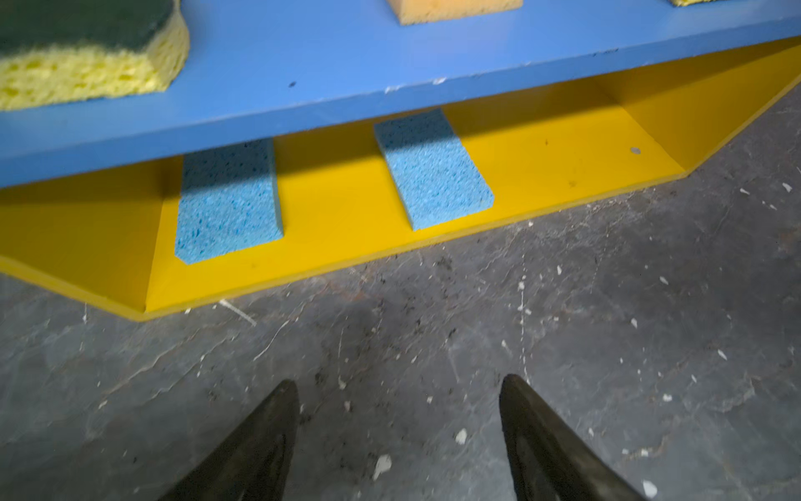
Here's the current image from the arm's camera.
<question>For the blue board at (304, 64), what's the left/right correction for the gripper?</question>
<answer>0.044 m to the left.</answer>
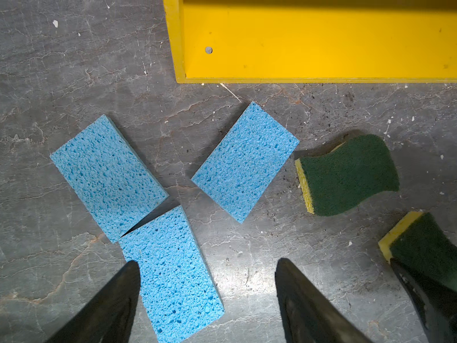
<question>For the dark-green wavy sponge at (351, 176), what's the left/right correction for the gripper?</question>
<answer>0.170 m to the right.</answer>
